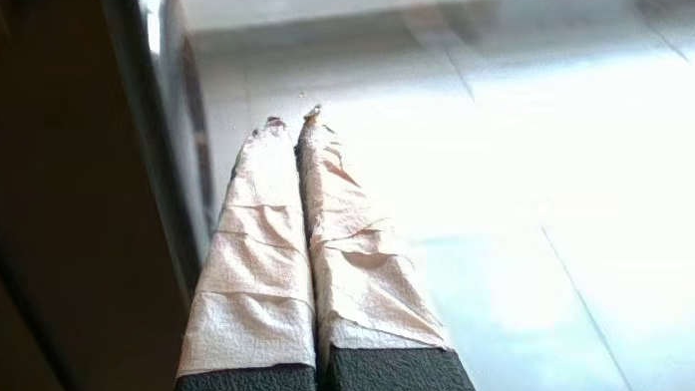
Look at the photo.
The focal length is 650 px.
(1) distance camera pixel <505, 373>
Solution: About 1252 mm
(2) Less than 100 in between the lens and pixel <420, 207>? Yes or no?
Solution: Yes
